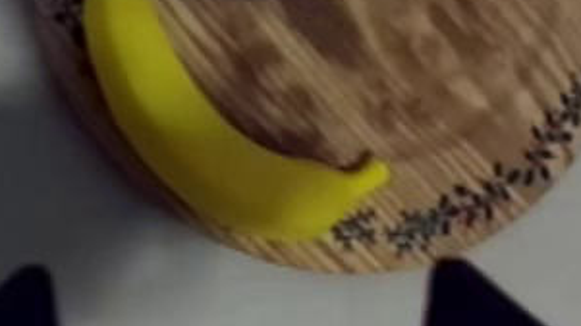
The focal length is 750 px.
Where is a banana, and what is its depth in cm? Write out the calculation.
Position in the image: (275, 197)
Endpoints: (83, 14), (332, 224)
Span in the image = √((332 − 83)² + (224 − 14)²) = 326 px
Actual span ≈ 12.2 cm
Distance from the camera = focal length × actual span / span in the image = 750 × 12.2 / 326 = 28.1 cm
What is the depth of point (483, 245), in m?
0.352
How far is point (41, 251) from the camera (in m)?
0.286
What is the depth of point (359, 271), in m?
0.318
